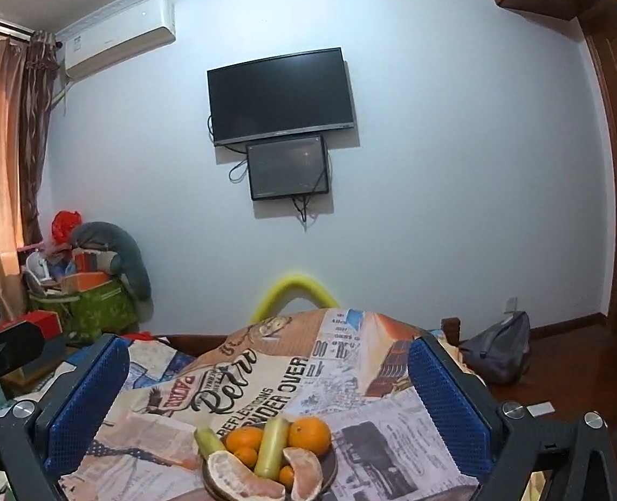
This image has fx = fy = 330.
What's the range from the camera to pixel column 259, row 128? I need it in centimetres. 158.7 centimetres
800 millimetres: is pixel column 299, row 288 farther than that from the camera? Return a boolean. true
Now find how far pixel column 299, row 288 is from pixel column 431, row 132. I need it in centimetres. 108.9 centimetres
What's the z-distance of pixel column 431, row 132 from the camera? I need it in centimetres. 159.0 centimetres
